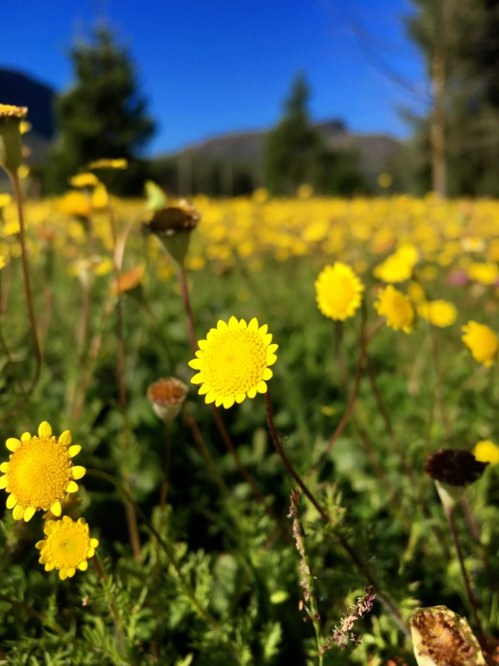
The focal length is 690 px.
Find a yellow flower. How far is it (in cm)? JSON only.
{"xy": [233, 361], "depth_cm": 18.0}
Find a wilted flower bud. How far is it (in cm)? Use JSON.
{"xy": [174, 228], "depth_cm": 24.6}
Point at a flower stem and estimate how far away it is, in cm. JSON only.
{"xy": [327, 517], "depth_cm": 19.8}
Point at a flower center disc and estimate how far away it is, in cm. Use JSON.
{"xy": [39, 472], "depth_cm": 18.0}
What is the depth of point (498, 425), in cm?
34.9
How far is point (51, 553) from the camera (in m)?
0.18
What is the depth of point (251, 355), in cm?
18.0
